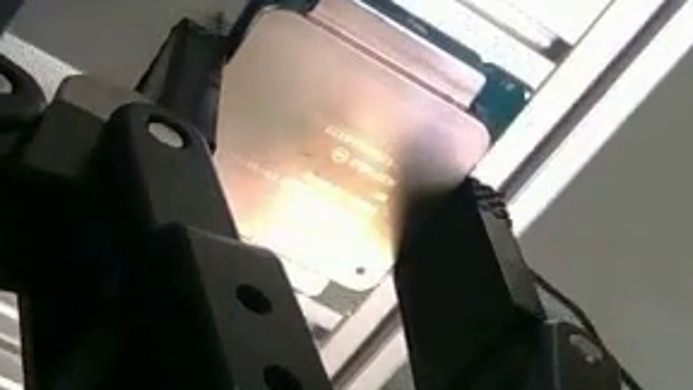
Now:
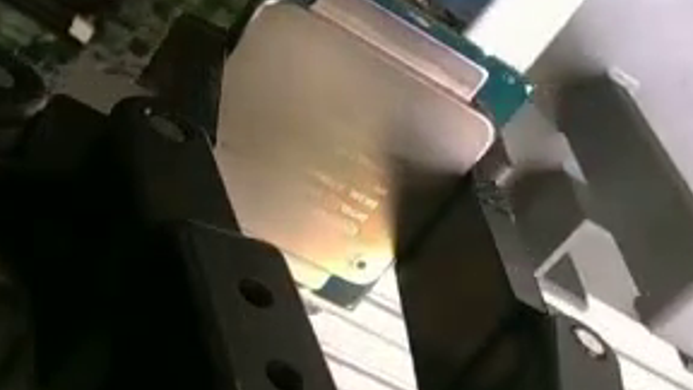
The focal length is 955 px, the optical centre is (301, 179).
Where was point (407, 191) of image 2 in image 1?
moved
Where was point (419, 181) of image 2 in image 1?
moved
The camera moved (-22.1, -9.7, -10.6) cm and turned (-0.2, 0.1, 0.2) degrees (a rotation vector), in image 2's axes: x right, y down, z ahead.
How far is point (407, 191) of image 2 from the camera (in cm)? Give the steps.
Match in image 1: it moved, so can't triangulate
Estimated depth ≈ 14.7 cm
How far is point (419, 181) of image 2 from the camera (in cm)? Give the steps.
Match in image 1: it moved, so can't triangulate
Estimated depth ≈ 14.7 cm
